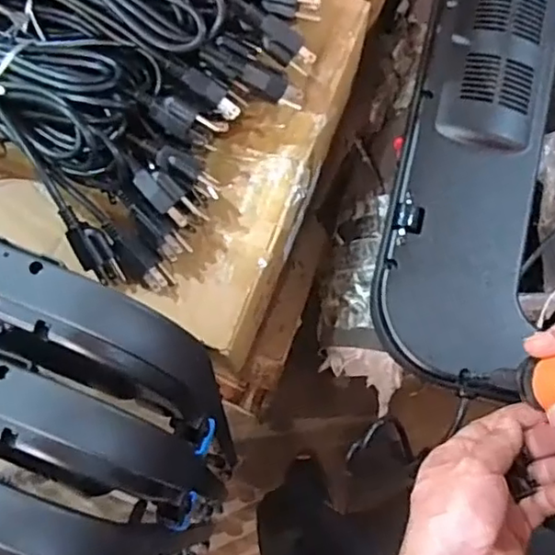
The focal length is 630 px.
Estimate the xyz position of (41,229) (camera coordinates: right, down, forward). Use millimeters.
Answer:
(-191, -39, 506)

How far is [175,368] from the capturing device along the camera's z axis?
1.314 feet

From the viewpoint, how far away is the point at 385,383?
0.592 meters

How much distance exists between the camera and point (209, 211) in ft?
1.704

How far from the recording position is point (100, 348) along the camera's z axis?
1.207 feet

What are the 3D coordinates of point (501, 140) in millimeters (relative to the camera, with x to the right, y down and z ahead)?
(194, -119, 551)

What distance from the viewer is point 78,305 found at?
1.208 ft

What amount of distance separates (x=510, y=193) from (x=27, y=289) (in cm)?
39.7

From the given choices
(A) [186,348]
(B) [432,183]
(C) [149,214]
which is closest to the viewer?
(A) [186,348]

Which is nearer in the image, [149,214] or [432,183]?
[149,214]

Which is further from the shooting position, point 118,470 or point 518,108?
point 518,108

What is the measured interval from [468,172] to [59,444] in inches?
15.50

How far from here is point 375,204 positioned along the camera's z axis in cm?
59.4

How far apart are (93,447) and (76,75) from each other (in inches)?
11.46

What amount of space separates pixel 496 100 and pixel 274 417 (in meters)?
0.970

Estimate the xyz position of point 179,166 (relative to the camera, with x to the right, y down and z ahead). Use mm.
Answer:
(-75, -85, 483)

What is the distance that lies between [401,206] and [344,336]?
0.128 m

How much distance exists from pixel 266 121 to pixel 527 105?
9.00 inches

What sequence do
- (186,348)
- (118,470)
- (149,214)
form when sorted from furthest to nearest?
(149,214)
(186,348)
(118,470)

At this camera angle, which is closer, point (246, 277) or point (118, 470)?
point (118, 470)

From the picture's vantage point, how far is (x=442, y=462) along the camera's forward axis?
0.440 meters

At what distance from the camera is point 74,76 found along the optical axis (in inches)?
19.38

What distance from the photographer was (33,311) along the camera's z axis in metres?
0.364
